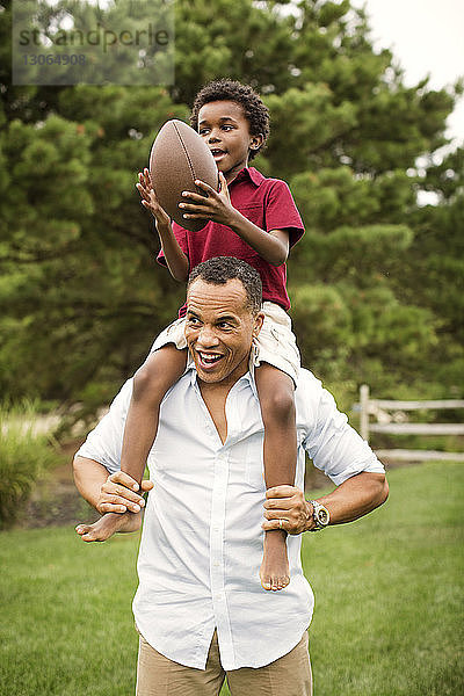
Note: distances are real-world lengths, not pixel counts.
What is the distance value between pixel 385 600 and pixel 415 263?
40.8 ft

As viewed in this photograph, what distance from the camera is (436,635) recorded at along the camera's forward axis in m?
5.41

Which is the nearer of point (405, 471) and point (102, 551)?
point (102, 551)

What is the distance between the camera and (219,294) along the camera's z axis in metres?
2.19

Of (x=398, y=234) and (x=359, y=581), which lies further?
(x=398, y=234)

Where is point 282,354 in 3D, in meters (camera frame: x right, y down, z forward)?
(0.16, 0.02, 2.35)

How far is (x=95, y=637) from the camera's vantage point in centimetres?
539

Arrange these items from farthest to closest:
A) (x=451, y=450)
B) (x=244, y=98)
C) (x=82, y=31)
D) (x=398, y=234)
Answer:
(x=451, y=450) → (x=398, y=234) → (x=82, y=31) → (x=244, y=98)

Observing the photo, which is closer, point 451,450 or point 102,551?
point 102,551

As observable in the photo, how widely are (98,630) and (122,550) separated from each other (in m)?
2.23

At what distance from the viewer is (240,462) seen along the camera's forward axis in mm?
2229

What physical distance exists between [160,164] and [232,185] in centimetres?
35

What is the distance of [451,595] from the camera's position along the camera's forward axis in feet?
20.7

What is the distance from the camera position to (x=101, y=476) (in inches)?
90.2

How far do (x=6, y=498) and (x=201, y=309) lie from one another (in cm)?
733

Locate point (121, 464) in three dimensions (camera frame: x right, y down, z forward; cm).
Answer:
(-35, 36, 229)

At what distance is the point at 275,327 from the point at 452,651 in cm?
371

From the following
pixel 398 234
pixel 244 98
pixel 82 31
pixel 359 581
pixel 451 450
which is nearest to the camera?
pixel 244 98

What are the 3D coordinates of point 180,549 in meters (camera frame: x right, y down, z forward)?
(-0.15, 0.60, 2.19)

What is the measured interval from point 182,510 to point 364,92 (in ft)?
44.4

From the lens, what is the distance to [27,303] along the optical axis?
44.1ft

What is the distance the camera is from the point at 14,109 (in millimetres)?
10133

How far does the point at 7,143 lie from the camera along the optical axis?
899 centimetres
